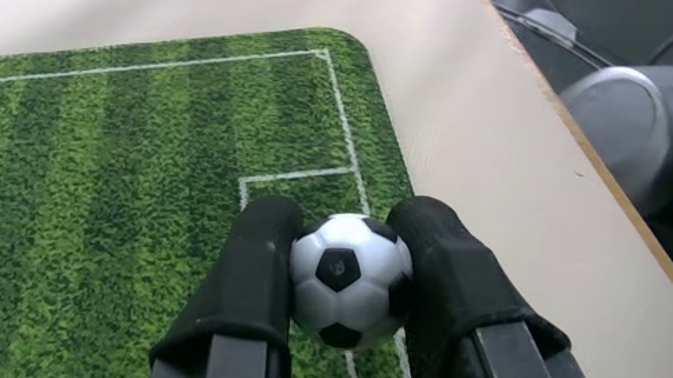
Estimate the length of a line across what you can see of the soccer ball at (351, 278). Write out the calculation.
True size ≈ 2.1 cm
Opposite edges: (351, 214), (351, 348)
Size in pixels = 348 - 214 = 134 px
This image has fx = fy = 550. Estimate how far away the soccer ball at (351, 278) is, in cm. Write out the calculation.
Distance = focal length × true size / size in pixels = 550 × 2.1 / 134 = 8.6 cm
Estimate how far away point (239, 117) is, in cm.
15.9
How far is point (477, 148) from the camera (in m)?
0.148
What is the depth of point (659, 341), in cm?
11.1
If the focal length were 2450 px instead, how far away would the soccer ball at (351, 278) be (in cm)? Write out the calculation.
Distance = focal length × true size / size in pixels = 2450 × 2.1 / 134 = 38.4 cm
